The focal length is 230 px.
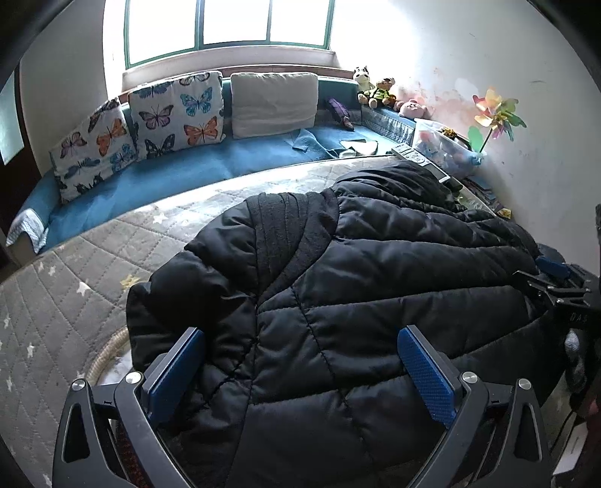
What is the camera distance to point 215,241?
6.00 inches

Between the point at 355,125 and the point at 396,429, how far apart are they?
6.456 ft

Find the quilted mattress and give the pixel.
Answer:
(75, 282)

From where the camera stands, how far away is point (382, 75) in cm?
135.9

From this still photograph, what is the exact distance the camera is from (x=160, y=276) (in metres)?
0.135

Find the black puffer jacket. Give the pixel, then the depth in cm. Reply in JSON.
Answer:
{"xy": [338, 300], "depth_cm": 13.7}

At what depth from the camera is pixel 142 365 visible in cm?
11.5

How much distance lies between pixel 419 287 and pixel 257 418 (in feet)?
0.429

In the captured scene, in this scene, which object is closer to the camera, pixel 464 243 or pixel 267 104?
pixel 464 243

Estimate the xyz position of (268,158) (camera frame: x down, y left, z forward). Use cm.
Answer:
(-56.0, 17.5, 117.2)

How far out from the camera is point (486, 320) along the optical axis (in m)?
0.133

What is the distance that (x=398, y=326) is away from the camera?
5.06 inches

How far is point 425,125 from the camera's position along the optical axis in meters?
1.138

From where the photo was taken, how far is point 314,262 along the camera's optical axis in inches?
6.09

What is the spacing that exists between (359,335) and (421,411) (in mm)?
60

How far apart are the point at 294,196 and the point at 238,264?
0.080 m

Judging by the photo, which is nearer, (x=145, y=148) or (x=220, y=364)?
(x=220, y=364)

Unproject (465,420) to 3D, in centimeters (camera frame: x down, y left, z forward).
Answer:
(4.5, -4.7, 4.1)

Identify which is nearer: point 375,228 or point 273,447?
point 273,447
